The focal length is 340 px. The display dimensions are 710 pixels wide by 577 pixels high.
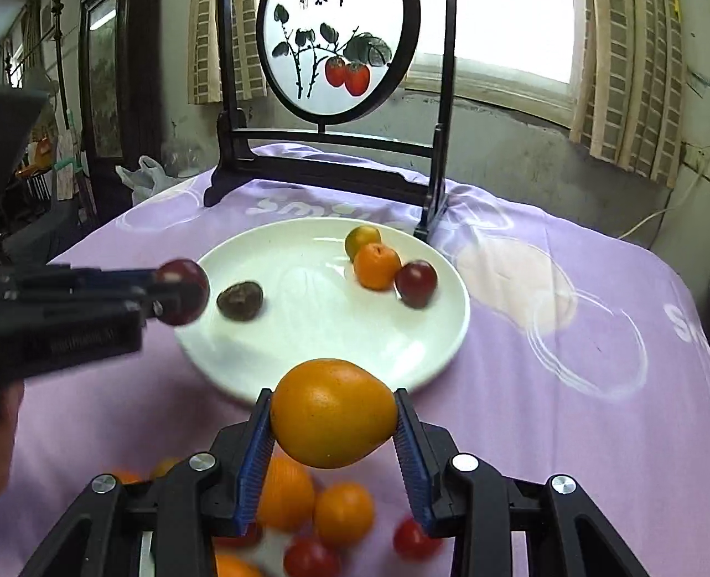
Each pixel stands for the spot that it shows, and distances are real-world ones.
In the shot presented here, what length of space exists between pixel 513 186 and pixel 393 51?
0.769 meters

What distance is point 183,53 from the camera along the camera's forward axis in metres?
1.087

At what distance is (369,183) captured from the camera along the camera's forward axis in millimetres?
462

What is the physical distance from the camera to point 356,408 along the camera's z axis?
0.096m

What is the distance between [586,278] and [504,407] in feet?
0.766

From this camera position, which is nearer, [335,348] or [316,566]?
[316,566]

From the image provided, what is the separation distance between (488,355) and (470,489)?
0.226 m

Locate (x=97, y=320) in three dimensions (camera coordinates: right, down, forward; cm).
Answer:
(-8.6, 0.9, 9.0)

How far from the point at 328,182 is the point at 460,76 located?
27.27 inches

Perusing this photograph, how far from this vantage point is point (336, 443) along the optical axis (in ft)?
0.303

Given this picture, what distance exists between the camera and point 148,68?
107.6cm

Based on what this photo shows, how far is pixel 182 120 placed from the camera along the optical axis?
129.3 cm

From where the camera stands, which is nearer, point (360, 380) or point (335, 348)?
point (360, 380)

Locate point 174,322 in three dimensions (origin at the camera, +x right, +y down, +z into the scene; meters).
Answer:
(-0.104, 0.018, 0.176)

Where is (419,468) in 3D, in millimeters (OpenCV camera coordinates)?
(17, 44, 76)

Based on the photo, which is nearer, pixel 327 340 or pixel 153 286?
pixel 153 286

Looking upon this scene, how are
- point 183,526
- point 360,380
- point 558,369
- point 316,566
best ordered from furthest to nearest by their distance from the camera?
1. point 558,369
2. point 316,566
3. point 360,380
4. point 183,526

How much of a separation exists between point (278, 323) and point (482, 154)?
897 millimetres

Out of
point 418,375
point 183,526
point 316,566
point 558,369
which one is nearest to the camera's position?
point 183,526

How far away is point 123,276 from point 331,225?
0.821ft

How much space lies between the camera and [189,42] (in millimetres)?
871

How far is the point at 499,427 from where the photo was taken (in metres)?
0.218

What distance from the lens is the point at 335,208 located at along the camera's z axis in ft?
1.546
